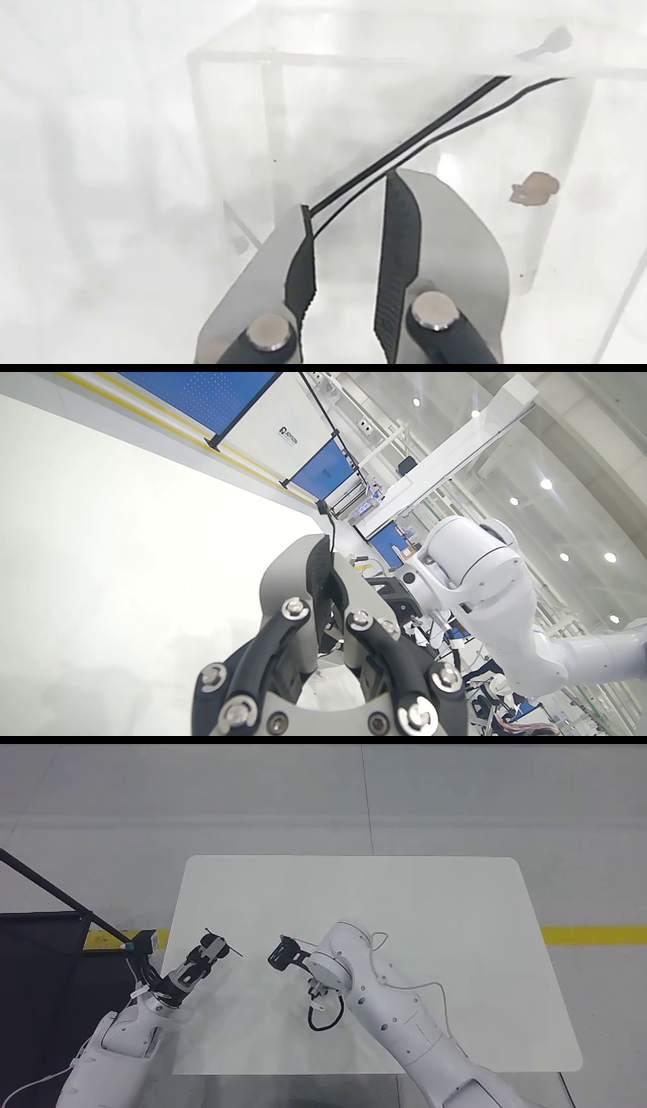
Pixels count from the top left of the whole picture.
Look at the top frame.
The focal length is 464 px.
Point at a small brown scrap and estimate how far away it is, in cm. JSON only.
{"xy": [531, 191], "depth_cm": 14.2}
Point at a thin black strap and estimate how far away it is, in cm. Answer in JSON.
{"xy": [464, 106], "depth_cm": 12.5}
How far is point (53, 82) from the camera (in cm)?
13.2
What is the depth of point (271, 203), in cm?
15.2
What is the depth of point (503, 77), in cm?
12.3
